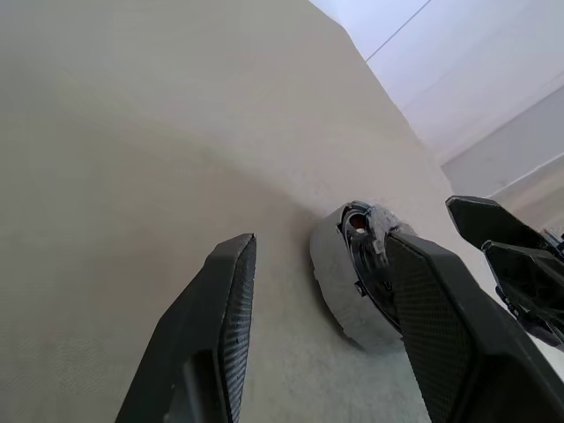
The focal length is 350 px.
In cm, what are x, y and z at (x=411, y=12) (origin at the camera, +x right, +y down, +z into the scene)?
(30.6, -49.8, 84.7)

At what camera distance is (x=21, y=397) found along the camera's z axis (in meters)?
0.085

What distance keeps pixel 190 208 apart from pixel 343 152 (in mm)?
214

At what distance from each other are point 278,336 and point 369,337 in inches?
2.06

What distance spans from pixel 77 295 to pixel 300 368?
0.307ft

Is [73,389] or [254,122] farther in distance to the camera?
[254,122]

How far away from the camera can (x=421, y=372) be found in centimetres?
7.9

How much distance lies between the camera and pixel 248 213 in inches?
7.37

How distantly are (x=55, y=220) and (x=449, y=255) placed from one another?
0.121 m

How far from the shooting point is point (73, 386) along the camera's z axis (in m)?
0.094

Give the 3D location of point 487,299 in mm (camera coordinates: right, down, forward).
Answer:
(39, 16, 67)

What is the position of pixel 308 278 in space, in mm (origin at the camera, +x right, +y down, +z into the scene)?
(12, 35, 192)

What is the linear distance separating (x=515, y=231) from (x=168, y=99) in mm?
232

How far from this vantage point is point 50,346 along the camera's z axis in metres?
0.095

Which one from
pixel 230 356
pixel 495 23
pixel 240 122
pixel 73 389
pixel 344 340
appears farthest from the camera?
pixel 495 23

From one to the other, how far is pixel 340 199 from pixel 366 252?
8.2cm

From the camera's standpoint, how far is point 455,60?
1.002 m

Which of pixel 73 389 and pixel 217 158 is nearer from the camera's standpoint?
pixel 73 389

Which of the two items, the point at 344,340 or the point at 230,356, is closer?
the point at 230,356

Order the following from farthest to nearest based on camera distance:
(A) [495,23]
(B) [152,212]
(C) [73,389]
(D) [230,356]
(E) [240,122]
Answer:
1. (A) [495,23]
2. (E) [240,122]
3. (B) [152,212]
4. (C) [73,389]
5. (D) [230,356]

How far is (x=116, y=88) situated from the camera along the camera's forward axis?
0.172 meters

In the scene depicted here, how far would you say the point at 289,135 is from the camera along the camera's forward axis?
276mm

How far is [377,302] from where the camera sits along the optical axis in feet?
0.562
